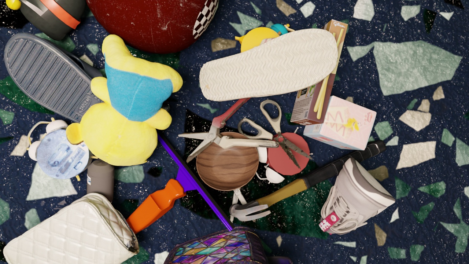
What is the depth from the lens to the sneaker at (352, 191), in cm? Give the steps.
Opposite edges: (322, 230), (374, 178)
Physical size across the view ≈ 13.1 cm
Size in the image = sqrt((374 - 322)^2 + (230 - 178)^2) = 74 px
Focal length ≈ 340 px
Distance = focal length * physical size / size in the image = 340 * 13.1 / 74 = 60.2 cm
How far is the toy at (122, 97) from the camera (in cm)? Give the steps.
Opposite edges: (147, 60), (105, 162)
Physical size across the view ≈ 18.2 cm
Size in the image = sqrt((147 - 105)^2 + (162 - 60)^2) = 110 px
Distance = focal length * physical size / size in the image = 340 * 18.2 / 110 = 56.3 cm
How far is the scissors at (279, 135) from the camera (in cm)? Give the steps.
Opposite edges: (260, 104), (311, 159)
Physical size across the view ≈ 14.5 cm
Size in the image = sqrt((311 - 260)^2 + (159 - 104)^2) = 75 px
Distance = focal length * physical size / size in the image = 340 * 14.5 / 75 = 65.7 cm
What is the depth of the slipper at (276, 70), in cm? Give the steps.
Opposite edges: (202, 94), (336, 46)
Physical size across the view ≈ 26.6 cm
Size in the image = sqrt((336 - 202)^2 + (94 - 46)^2) = 142 px
Distance = focal length * physical size / size in the image = 340 * 26.6 / 142 = 63.7 cm
